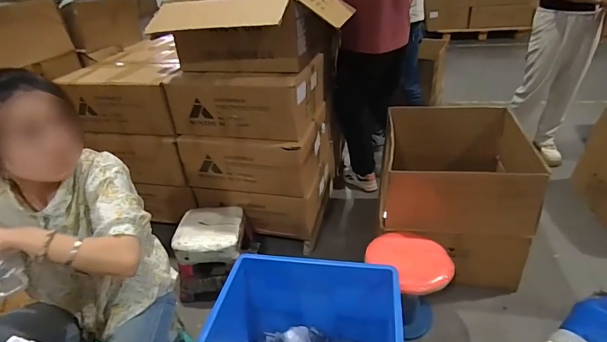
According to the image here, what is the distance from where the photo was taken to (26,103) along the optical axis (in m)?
0.700

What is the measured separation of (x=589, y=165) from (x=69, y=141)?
2138 mm

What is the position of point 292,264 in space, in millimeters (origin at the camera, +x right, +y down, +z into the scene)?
(-35, 306, 1219)

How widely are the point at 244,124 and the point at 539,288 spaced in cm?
127.1

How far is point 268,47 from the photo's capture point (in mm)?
1346

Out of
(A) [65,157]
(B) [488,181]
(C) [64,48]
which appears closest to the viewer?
(A) [65,157]

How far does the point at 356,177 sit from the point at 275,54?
3.098 ft

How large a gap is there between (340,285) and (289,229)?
457 millimetres

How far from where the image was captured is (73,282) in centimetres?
95.7

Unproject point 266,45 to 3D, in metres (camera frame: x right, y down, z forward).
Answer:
(-0.133, -0.451, 1.342)

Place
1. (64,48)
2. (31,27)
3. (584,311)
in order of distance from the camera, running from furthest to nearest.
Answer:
(64,48) → (31,27) → (584,311)

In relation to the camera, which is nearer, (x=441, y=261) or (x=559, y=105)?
(x=441, y=261)

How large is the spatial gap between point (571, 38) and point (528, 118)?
519mm

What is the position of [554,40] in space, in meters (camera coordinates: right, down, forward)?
(1.239, -0.643, 1.840)

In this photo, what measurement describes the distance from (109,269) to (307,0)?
102.6 centimetres

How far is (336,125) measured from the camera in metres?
2.024

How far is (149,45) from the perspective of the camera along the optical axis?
1.984 m

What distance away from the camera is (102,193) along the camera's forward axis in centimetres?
83.6

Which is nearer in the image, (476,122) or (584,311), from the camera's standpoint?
(584,311)

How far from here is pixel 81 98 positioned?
1445 millimetres

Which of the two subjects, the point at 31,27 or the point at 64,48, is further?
the point at 64,48

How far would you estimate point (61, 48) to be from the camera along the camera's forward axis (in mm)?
2089

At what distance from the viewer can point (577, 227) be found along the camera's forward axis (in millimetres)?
1912
